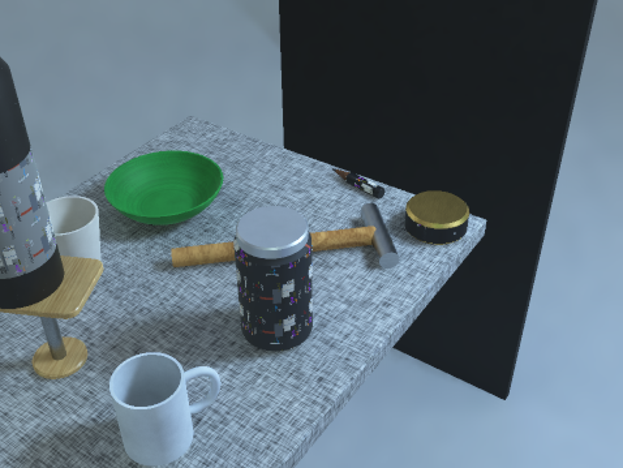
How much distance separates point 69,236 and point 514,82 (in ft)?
2.47

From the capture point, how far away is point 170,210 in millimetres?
1079

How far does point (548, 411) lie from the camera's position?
5.316ft

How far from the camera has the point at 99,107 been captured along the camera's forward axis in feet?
8.88

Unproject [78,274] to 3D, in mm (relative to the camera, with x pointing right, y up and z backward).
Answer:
(-246, -43, -792)

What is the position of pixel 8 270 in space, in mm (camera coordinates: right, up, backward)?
(-292, -35, -721)

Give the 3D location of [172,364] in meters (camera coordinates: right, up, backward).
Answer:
(-0.137, -0.129, -0.745)

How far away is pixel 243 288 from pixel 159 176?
37.2 centimetres

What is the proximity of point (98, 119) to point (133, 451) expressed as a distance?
2078 mm

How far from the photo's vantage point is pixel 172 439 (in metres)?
0.73

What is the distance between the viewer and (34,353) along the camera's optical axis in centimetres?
85.6

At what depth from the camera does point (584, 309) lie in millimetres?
1864

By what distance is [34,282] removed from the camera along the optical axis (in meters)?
0.74

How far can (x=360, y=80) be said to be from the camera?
4.648 ft

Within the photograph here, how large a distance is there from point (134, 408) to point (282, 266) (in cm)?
20.4

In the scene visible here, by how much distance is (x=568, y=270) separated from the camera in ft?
6.49
